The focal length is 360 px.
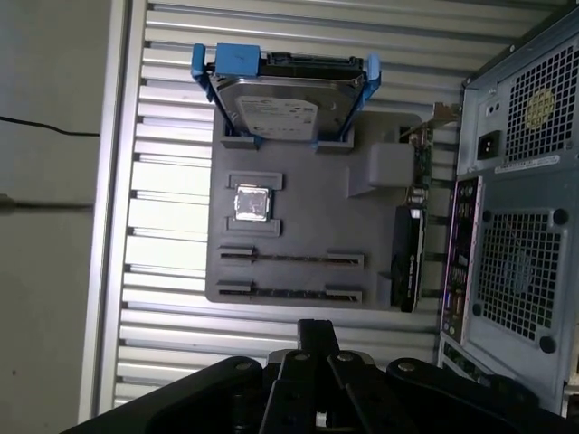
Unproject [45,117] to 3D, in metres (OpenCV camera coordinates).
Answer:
(-0.811, -0.344, 1.174)

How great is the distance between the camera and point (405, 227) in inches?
12.10

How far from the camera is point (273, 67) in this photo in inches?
8.76

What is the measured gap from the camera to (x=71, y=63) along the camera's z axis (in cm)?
117.6

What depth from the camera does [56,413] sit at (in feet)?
3.878

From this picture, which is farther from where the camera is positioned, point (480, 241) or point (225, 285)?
point (225, 285)

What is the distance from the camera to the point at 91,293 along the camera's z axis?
374 mm

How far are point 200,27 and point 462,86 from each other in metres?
0.285

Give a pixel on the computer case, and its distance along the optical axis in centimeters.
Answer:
(515, 181), 27.4 centimeters

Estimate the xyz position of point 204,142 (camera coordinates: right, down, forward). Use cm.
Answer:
(-9.0, -8.2, 37.5)

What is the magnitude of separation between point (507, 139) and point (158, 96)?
342 millimetres

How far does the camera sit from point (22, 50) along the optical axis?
3.859ft

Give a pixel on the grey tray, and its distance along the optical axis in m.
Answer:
(298,208), 0.370 m

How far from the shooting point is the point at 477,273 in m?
0.315

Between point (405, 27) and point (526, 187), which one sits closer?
point (526, 187)

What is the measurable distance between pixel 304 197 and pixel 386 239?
0.096 meters

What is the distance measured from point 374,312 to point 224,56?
0.286 m

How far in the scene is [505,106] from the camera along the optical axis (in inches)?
12.55

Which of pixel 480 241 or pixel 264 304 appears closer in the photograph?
pixel 480 241
